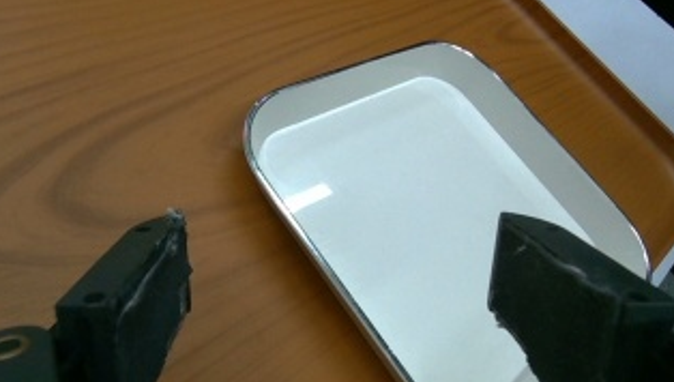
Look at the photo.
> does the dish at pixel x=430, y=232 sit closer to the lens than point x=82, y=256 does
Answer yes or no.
No
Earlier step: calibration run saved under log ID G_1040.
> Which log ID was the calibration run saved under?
The calibration run was saved under log ID G_1040.
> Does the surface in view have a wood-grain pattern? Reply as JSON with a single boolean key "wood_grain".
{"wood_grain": true}
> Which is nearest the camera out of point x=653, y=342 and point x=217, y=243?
Point x=653, y=342, I think.
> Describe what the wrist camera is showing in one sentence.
An empty white tray with a shiny metallic rim sits on a brown wood-grain surface, with two dark gripper fingers at the lower edges of the view.
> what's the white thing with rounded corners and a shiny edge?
A shallow tray
